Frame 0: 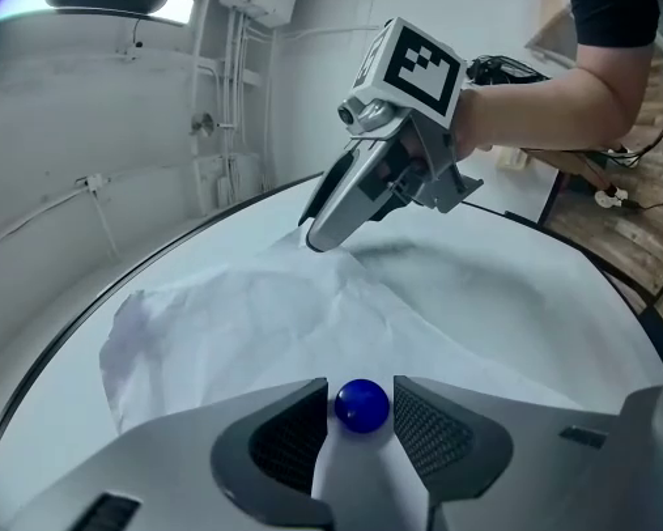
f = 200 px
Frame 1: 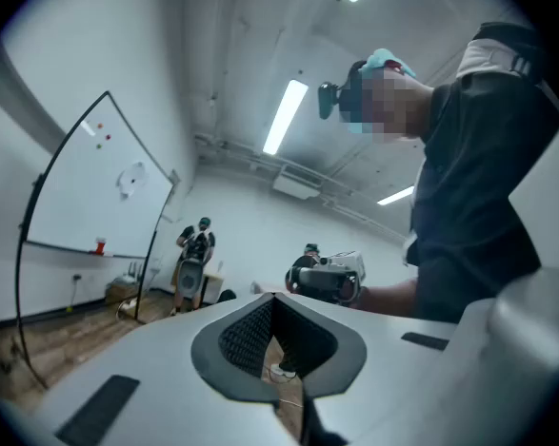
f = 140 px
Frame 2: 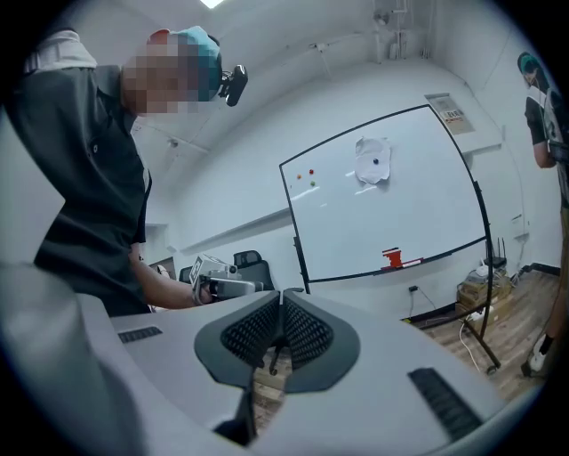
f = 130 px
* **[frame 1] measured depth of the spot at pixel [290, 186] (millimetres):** 3148
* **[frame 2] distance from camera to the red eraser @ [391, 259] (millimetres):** 620
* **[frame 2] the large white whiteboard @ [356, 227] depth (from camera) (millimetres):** 716
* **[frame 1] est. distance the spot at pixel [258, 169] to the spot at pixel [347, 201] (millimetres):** 2626
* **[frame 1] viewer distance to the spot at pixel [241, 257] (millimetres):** 2925
